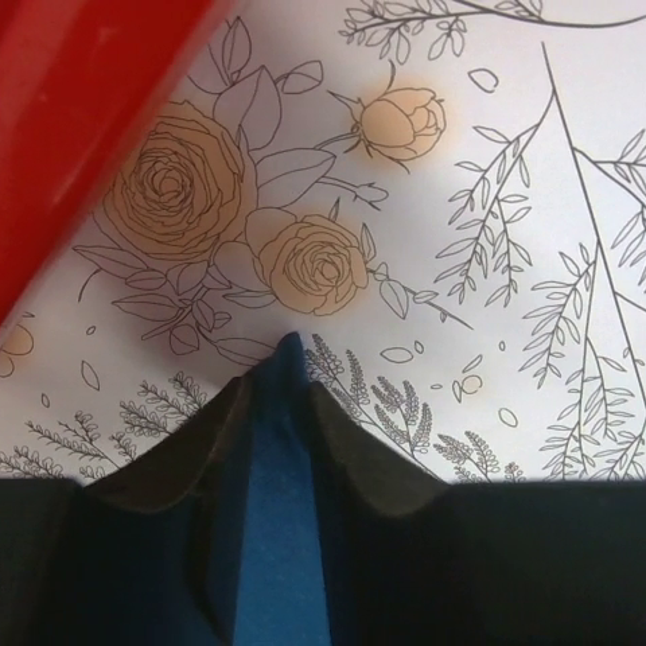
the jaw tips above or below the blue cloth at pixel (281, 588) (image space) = above
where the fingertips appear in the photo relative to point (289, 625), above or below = above
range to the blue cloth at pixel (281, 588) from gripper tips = 80 mm
